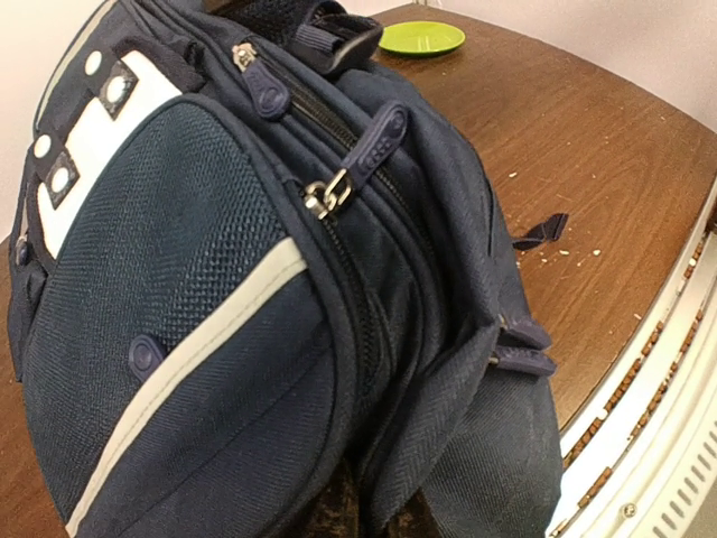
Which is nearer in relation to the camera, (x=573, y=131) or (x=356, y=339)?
(x=356, y=339)

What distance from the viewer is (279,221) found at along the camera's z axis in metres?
0.089

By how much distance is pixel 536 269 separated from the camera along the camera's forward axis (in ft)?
0.955

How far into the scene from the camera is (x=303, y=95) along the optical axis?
0.345 ft

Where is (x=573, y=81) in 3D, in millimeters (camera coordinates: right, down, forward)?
(308, -299, 454)

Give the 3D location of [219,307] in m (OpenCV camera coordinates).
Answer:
(-0.036, 0.007, 0.087)

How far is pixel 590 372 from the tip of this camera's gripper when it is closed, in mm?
218

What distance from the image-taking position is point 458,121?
412mm

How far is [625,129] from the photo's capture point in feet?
1.259

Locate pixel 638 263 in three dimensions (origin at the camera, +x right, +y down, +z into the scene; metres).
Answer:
(0.243, -0.015, 0.280)

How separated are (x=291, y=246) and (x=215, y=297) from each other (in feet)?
0.076

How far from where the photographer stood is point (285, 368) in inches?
3.41

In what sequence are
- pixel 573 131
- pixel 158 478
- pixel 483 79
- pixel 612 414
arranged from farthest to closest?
pixel 483 79 → pixel 573 131 → pixel 612 414 → pixel 158 478

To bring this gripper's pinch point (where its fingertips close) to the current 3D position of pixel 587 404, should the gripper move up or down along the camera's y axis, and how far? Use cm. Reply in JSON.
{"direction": "down", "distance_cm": 3.4}

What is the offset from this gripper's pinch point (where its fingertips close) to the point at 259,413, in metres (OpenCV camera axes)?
(-0.027, -0.021, -0.008)

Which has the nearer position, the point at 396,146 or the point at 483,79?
the point at 396,146

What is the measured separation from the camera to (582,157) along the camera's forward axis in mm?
359

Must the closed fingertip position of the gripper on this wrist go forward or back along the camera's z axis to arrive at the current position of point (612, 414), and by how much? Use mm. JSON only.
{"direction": "forward", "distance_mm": 125}

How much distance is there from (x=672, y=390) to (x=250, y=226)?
0.308 meters

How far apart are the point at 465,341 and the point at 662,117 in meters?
0.570

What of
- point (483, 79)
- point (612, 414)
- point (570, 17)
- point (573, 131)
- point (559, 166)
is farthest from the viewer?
point (570, 17)

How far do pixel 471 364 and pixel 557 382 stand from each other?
0.198 m

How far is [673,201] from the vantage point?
1.030 ft

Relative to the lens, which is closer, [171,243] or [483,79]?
[171,243]

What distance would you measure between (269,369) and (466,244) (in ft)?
0.190

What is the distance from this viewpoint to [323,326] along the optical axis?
88mm

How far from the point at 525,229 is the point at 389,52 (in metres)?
0.406
